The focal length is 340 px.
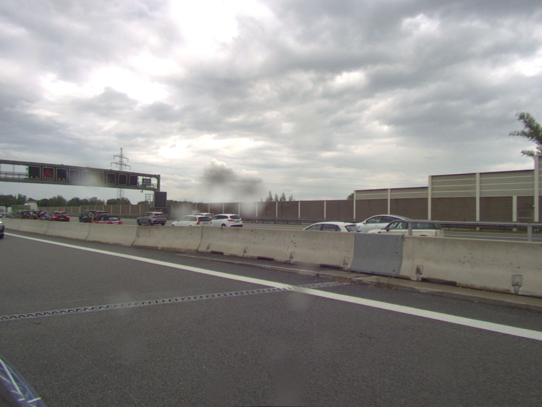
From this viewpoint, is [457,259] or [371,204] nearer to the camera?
[457,259]

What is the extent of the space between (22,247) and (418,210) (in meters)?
30.4

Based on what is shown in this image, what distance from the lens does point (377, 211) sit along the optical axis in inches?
1384

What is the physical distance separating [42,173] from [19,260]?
4904 cm

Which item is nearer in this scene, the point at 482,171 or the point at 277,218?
the point at 482,171

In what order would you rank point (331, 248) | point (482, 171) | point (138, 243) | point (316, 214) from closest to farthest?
1. point (331, 248)
2. point (138, 243)
3. point (482, 171)
4. point (316, 214)

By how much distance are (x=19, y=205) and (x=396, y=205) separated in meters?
68.8

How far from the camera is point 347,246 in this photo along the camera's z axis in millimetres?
7381

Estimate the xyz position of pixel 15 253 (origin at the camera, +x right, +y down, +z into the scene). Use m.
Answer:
(-8.31, 1.59, 11.07)

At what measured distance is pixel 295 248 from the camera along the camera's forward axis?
8323 millimetres

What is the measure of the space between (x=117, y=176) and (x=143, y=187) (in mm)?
5384

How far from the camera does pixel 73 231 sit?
1745cm

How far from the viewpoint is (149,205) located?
70.8 meters

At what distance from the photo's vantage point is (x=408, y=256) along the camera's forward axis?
21.4 feet

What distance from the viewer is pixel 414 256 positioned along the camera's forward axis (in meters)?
6.43

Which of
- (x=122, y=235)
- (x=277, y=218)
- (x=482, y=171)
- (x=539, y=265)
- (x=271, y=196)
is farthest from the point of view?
(x=271, y=196)

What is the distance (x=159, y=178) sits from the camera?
64.6 meters

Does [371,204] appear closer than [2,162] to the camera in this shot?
Yes

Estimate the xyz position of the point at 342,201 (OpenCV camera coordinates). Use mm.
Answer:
(8106, -164, 38318)

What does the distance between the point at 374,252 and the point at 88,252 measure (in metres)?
9.18

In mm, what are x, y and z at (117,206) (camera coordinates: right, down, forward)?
(-35445, 554, 78516)

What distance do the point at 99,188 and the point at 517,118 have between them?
6111 cm

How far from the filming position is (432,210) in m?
31.2
